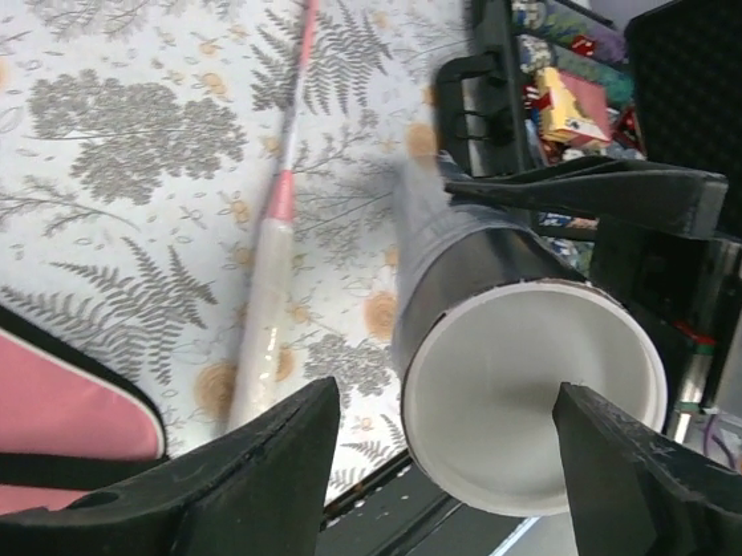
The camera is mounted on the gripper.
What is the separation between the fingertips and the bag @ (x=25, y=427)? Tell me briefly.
Estimated at 28.9 cm.
